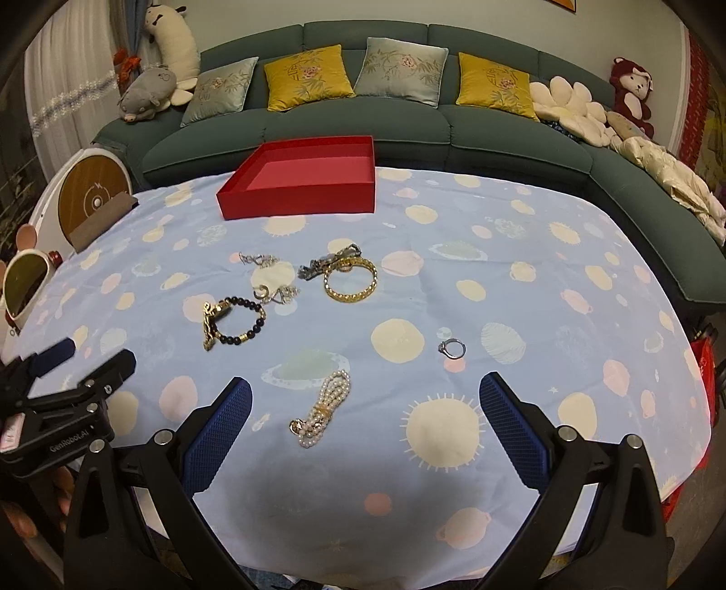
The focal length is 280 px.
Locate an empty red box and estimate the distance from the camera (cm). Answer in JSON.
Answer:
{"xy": [295, 200], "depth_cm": 38.0}

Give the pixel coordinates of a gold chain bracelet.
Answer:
(350,280)

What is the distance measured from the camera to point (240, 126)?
0.937 m

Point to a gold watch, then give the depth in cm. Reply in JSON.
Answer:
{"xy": [327, 289], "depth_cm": 29.3}

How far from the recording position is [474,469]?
0.169 meters

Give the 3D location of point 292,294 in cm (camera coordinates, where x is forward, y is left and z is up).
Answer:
(29.3, 7.6, 0.0)

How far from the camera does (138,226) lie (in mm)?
419

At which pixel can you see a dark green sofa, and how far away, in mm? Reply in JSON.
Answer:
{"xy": [409, 132], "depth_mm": 887}

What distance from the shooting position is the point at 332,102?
1.024 m

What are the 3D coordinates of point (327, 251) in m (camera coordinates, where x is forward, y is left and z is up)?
(0.340, 0.044, 0.053)

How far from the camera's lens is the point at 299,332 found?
26.1cm

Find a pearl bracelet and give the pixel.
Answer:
(322, 409)

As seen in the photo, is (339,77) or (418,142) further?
(339,77)

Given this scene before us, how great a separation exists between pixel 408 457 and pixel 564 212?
516mm

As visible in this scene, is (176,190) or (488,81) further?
(488,81)

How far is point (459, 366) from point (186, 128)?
61.55 inches

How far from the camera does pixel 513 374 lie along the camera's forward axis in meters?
0.222

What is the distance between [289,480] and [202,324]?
188mm

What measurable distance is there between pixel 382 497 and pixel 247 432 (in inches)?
4.57

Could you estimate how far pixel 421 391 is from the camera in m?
0.218

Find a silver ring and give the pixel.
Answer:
(453, 348)

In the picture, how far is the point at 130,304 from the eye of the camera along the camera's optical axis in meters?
0.285

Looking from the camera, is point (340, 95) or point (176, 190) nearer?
point (176, 190)
